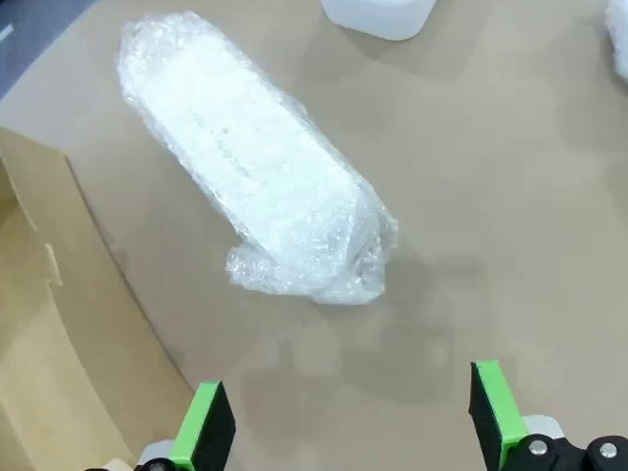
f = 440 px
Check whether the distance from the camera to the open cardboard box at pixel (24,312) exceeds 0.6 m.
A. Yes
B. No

B

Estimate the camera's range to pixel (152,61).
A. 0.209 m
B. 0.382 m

A

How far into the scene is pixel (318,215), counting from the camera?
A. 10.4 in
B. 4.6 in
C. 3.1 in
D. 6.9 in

D

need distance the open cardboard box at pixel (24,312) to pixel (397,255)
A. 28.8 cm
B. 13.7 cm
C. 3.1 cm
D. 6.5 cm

A

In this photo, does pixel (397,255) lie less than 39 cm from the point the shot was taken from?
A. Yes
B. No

A

